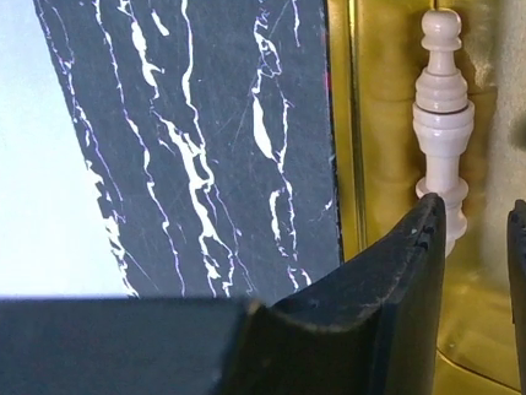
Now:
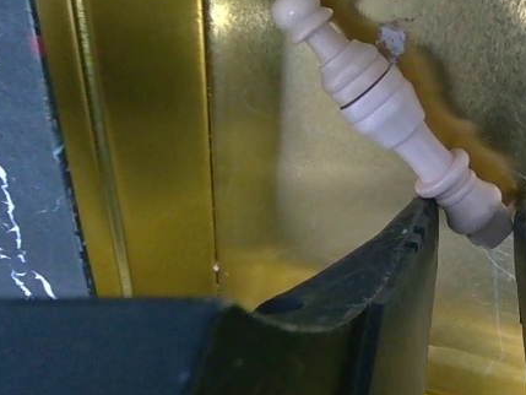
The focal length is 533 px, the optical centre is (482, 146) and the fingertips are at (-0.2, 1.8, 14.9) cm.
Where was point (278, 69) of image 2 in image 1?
[493, 106]
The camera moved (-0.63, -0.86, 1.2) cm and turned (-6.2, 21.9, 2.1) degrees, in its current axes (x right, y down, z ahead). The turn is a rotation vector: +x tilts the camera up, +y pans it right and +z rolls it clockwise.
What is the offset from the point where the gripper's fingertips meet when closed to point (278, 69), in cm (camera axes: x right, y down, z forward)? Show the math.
Same point in image 1: (493, 106)
Lens distortion: small
With the camera's turn undone = (493, 106) rotated by (6.2, -21.9, -2.1) degrees = (276, 45)
Parallax in y = 45 - 69 = -24 px
Pixels from centre = 45 - 146 = -101 px
Depth = (focal length * move down - pixels from centre * move ahead) / parallax = (533 * (-0.86) - (-101) * 1.2) / (-24) = (-458.38 - (-121.2)) / (-24) = -337.18 / (-24) = 14.0 cm
Right of the camera = (x - centre x) * depth / focal length = (278 - 482) * 14.0 / 533 = -5.4 cm
Down from the camera = (y - centre y) * depth / focal length = (69 - 146) * 14.0 / 533 = -2.0 cm
Offset = (right, down, depth) - fingertips = (-5.4, -2.0, 14.0) - (-0.2, 1.8, 14.9) = (-5.2, -3.8, -0.9) cm
Between the fingers? no
